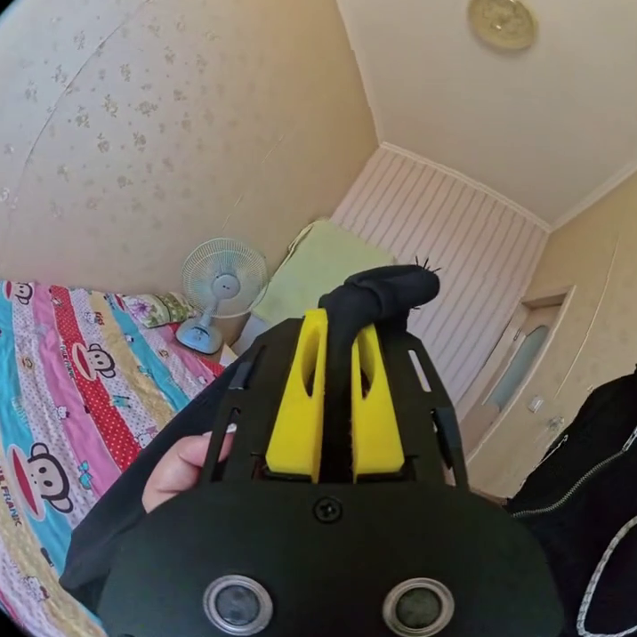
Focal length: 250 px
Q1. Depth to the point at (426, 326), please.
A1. 267.3cm

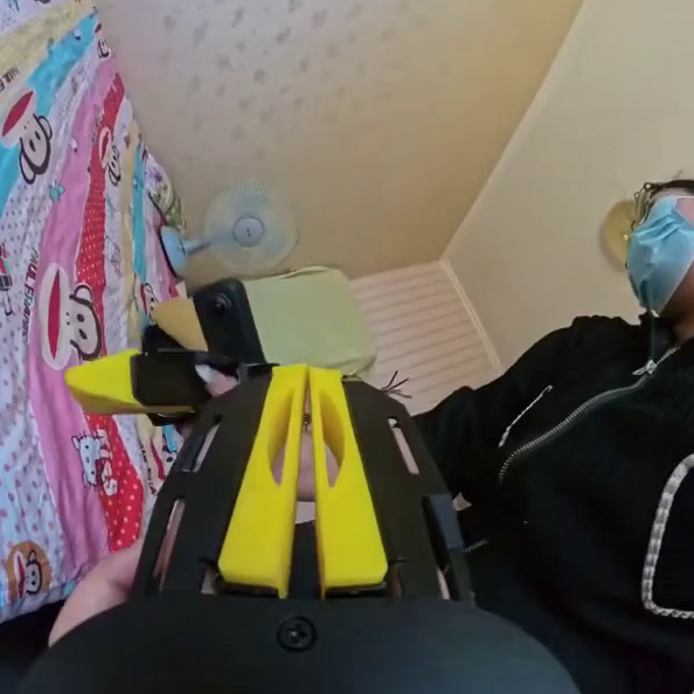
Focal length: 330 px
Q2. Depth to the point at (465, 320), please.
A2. 353.1cm

